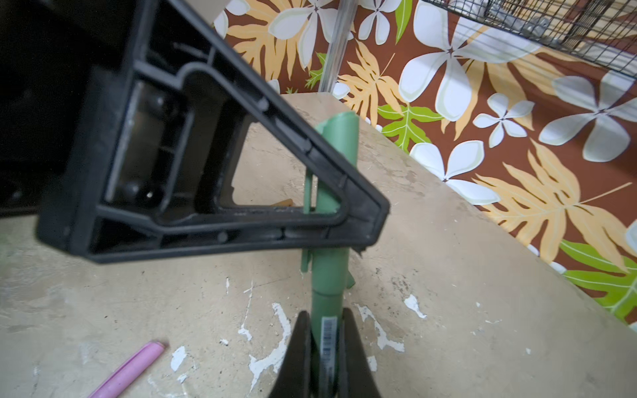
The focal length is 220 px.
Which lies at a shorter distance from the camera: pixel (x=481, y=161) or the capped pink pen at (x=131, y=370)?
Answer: The capped pink pen at (x=131, y=370), by the look of it.
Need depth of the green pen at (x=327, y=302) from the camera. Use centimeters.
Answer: Estimated at 7.8 cm.
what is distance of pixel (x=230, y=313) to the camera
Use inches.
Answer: Approximately 9.4 in.
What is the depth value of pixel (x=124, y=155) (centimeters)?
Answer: About 5.3 cm.
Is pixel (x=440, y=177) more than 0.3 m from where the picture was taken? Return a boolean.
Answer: True
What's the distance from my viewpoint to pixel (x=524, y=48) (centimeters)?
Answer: It's 40.8 cm away.
